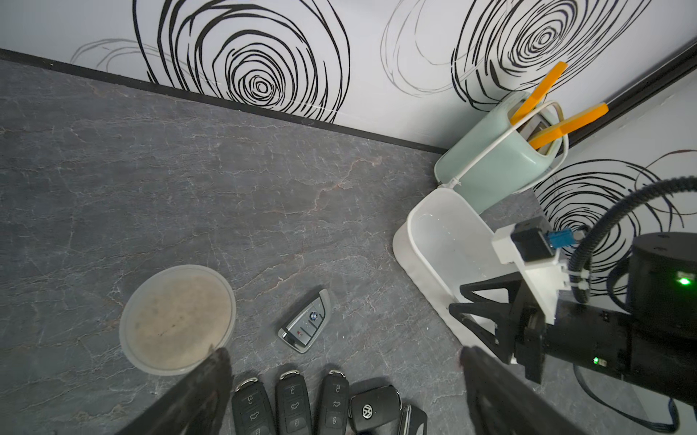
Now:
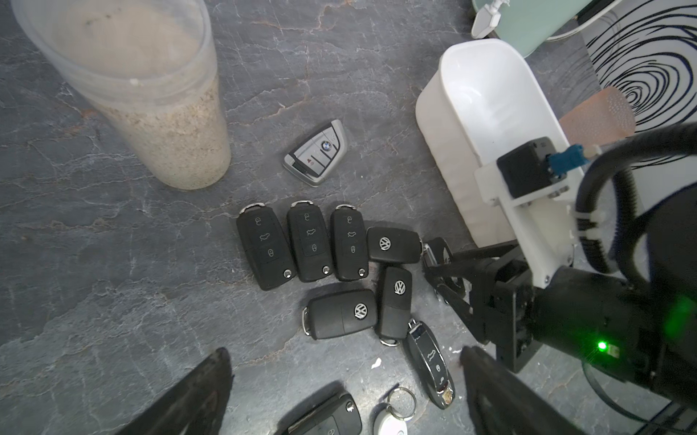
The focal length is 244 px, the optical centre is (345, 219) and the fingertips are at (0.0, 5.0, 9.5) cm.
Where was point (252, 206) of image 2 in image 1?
[246, 382]
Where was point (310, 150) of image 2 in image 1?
[299, 322]
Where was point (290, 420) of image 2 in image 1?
out of view
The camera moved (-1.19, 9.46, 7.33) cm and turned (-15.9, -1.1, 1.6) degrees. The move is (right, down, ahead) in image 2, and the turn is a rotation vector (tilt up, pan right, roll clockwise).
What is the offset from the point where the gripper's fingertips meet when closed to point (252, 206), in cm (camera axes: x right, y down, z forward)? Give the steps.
Match in image 1: (246, 382)
Lens distortion: small, but non-square pixels can throw off triangulation
Depth: about 21.1 cm
Right of the camera = (x - centre x) * depth / focal length = (252 - 345) * 21.1 / 244 = -8.0 cm
Down from the camera = (y - centre y) * depth / focal length = (206 - 219) * 21.1 / 244 = -1.1 cm
From the fingertips = (right, down, depth) - fingertips = (-8.0, -1.1, 21.1) - (0.0, 5.0, 9.5) = (-8.0, -6.1, 11.6) cm
Is that point where the fingertips would close? no
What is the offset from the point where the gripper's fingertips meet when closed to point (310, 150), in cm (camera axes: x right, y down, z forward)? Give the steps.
Match in image 1: (299, 322)
Lens distortion: small, but non-square pixels can throw off triangulation
Depth: about 23.7 cm
Right of the camera: about -3.5 cm
Down from the camera: about -6.3 cm
From the fingertips = (right, down, depth) - fingertips = (-3.5, -6.3, 23.7) - (0.0, 5.0, 9.5) = (-3.5, -11.3, 14.2) cm
Is that point where the fingertips would close? no
